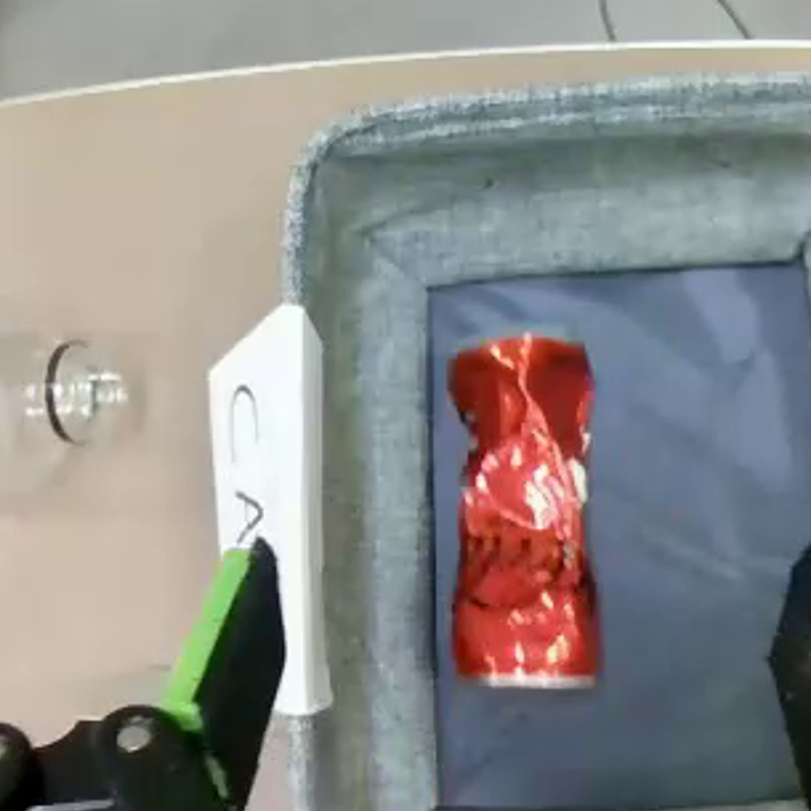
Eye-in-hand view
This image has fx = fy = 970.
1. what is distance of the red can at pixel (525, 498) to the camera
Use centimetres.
32.8 cm
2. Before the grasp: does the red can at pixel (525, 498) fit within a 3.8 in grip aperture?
yes
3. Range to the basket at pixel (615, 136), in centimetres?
33.3 cm
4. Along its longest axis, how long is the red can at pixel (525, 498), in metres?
0.118 m
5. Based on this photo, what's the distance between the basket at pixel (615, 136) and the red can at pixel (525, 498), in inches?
5.1 in
